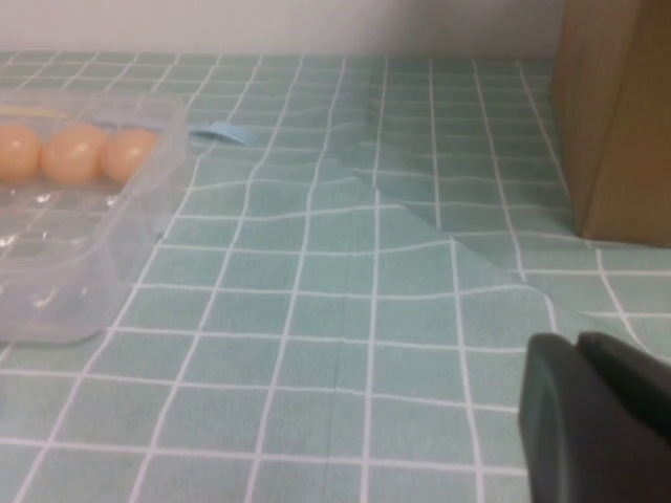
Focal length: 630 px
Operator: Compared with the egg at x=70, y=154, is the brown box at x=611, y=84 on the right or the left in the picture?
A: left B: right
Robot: B
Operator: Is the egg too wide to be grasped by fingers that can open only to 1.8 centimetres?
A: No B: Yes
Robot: B
